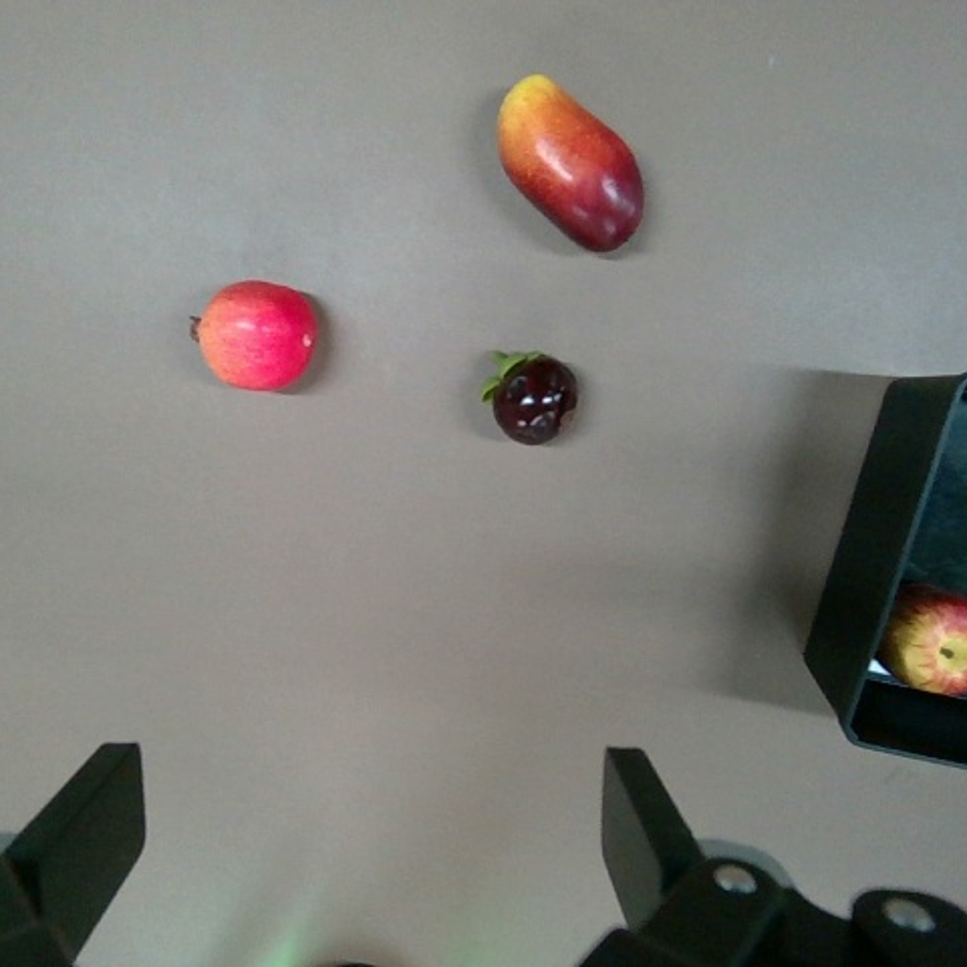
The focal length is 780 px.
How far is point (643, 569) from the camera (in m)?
0.588
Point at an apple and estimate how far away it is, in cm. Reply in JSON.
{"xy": [943, 641], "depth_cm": 50.8}
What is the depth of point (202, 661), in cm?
64.5
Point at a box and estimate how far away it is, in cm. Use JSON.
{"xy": [881, 544], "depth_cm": 49.9}
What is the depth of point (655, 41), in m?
0.514
